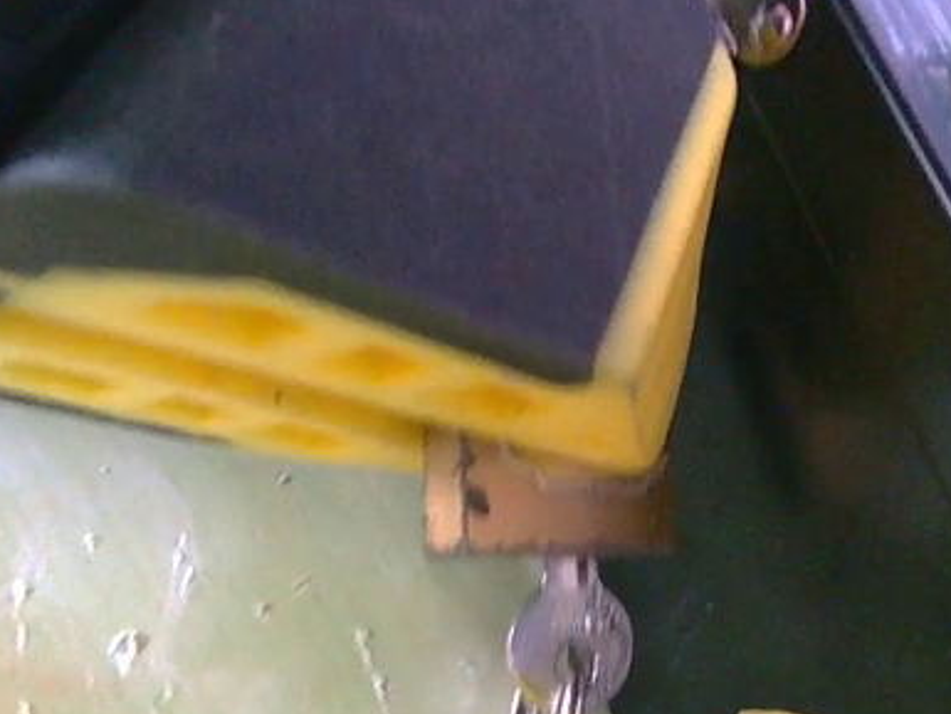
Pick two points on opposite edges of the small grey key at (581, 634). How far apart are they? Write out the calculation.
Real size ~ 1.8 cm
Edge pixels: (514, 621), (630, 644)
Apparent size = sqrt((630 - 514)**2 + (644 - 621)**2) = 118 px
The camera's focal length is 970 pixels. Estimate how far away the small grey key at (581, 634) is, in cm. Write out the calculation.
Depth = focal length * real size / apparent size = 970 * 1.8 / 118 = 14.8 cm
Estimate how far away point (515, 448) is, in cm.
9.1
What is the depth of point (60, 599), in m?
0.113
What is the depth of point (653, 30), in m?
0.072
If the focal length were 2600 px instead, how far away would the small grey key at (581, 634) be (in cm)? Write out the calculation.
Depth = focal length * real size / apparent size = 2600 * 1.8 / 118 = 39.7 cm
